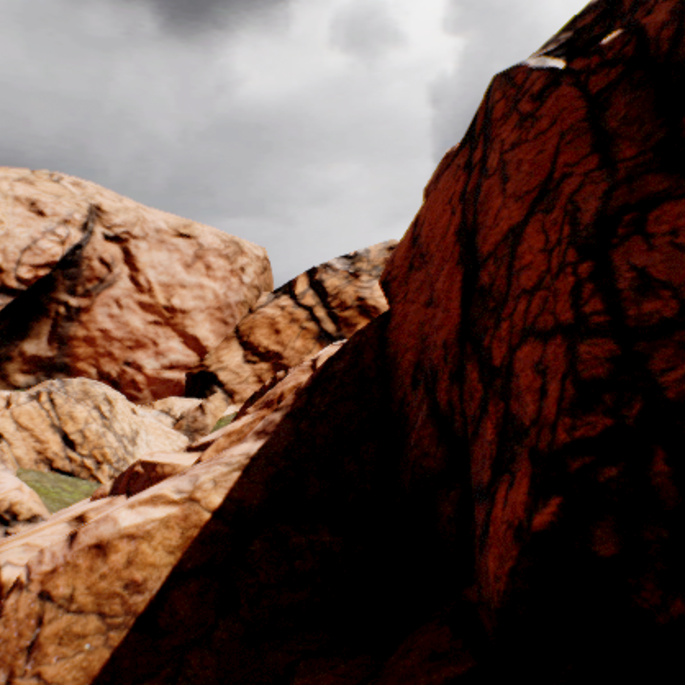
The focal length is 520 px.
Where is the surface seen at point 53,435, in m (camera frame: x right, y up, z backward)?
(-14.44, -4.61, -24.50)

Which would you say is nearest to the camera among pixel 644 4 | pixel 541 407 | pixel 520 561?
pixel 520 561

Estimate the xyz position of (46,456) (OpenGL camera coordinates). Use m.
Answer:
(-14.37, -5.52, -23.80)

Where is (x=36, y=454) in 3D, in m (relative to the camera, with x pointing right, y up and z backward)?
(-14.78, -5.42, -23.64)

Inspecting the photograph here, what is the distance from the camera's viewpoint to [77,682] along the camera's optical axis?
9.19m

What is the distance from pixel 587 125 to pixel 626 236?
2.44 meters

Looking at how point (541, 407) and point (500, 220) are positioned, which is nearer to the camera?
point (541, 407)

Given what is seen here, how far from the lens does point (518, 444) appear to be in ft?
24.5

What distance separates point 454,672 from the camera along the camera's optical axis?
22.5 feet

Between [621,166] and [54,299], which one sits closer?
[621,166]

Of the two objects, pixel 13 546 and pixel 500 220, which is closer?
pixel 500 220

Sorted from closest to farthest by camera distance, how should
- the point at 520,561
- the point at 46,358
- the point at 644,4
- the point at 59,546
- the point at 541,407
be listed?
the point at 520,561 → the point at 541,407 → the point at 644,4 → the point at 59,546 → the point at 46,358

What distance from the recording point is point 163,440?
96.3ft

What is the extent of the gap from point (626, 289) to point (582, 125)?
329cm

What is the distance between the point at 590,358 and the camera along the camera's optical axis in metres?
6.55

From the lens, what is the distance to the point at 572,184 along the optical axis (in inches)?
319

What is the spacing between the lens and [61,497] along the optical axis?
21.6 metres

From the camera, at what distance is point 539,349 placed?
25.0 ft

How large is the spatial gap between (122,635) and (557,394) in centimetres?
905

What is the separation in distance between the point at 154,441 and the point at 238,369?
1050cm

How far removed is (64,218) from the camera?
1404 inches

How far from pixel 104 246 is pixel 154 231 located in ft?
14.0

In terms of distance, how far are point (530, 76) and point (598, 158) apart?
327cm
